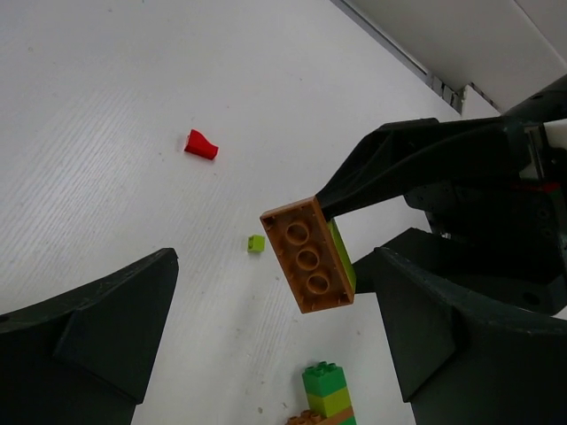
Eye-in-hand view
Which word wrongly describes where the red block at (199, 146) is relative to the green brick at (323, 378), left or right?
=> right
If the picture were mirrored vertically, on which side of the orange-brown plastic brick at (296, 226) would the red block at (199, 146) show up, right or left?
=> left
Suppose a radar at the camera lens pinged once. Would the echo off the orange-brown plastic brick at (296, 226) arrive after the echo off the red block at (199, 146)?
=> no
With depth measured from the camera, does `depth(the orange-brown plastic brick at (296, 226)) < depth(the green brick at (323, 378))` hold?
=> yes
